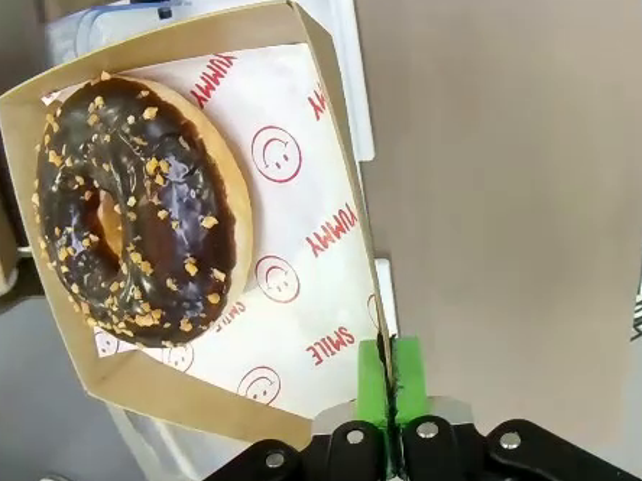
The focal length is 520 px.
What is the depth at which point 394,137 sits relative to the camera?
1.505ft

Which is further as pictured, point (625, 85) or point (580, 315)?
point (580, 315)

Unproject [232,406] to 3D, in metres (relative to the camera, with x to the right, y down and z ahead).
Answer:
(-0.033, 0.061, 0.184)

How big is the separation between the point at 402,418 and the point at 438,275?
0.406 m

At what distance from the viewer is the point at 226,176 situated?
14.3 cm

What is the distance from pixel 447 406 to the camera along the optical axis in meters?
0.119

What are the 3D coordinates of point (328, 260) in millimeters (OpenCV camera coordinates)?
(2, 6, 151)

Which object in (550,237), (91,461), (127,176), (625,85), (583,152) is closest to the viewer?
(127,176)

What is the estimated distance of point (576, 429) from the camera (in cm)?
57.0

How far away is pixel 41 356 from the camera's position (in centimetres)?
214.7

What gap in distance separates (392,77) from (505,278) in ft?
0.741

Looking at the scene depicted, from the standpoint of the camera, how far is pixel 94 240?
0.159m

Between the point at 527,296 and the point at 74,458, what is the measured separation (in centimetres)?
278.6

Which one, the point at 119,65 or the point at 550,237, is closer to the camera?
the point at 119,65

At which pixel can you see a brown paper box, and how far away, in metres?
[317, 228], 0.148 metres

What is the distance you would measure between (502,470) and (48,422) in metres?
2.895

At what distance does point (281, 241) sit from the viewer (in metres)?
0.153

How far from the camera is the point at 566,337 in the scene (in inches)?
20.28
